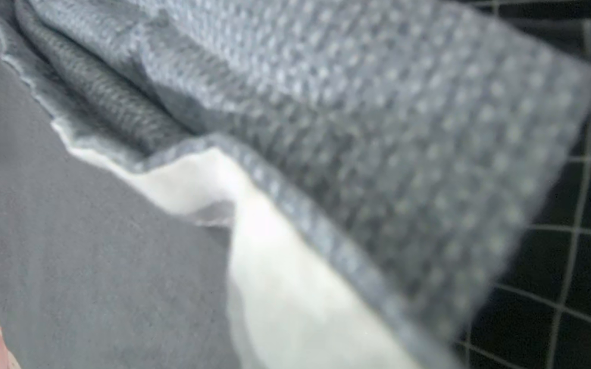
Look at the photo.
### is the point at column 152, row 264 further away than 27 centimeters from cam
Answer yes or no.
No.

### Is the point at column 300, row 346 at less than 3 centimeters from the camera? Answer yes or no.
No.

### Work out how far the point at column 99, row 255 is from the camera's viewpoint. (in centimeters)
It's 16.3 centimeters away.

### I'm trying to figure out if the point at column 11, row 284 or the point at column 536, row 322 is closer to the camera. Which?
the point at column 536, row 322

